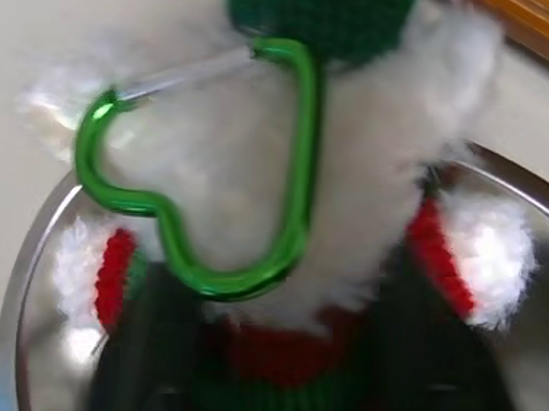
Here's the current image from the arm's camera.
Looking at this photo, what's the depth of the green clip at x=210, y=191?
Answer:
That's 78 mm.
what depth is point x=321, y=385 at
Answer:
Close to 84 mm.
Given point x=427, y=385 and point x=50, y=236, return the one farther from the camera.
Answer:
My answer is point x=50, y=236.
